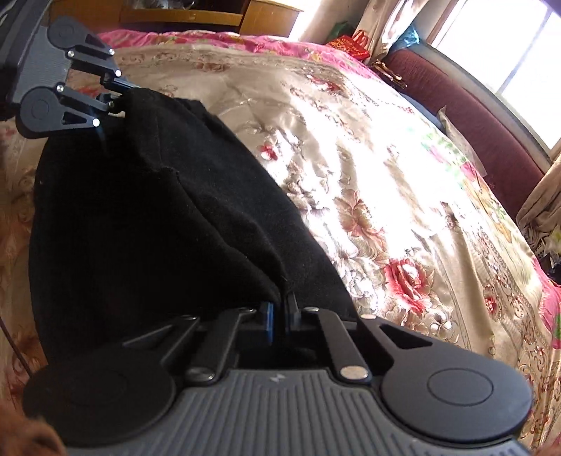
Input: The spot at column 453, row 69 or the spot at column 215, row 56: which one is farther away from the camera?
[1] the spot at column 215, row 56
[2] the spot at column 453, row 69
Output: 2
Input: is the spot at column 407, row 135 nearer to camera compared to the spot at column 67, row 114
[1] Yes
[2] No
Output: 2
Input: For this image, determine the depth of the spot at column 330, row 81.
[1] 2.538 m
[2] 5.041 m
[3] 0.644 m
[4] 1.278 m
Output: 3
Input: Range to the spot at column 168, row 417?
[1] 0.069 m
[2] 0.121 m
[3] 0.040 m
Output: 3
